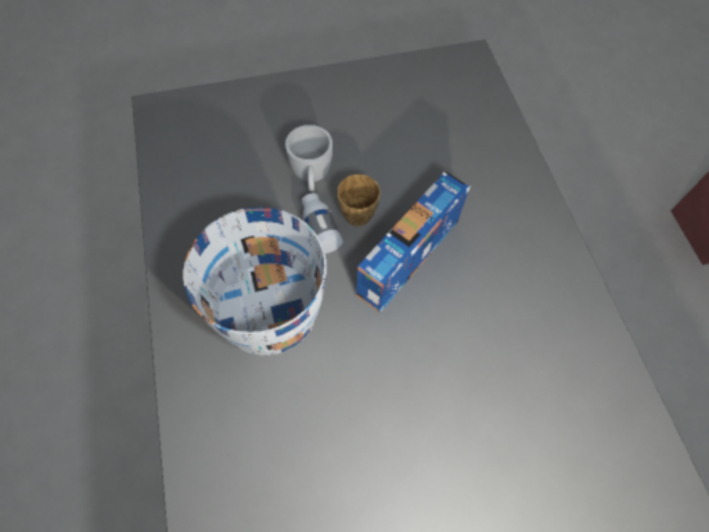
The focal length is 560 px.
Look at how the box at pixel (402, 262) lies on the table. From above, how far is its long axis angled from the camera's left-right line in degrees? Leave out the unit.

51

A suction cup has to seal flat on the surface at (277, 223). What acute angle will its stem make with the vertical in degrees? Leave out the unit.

85

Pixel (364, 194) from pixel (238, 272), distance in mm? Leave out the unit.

251

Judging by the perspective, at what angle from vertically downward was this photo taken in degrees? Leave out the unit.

27

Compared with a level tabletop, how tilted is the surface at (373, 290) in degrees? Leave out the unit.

90

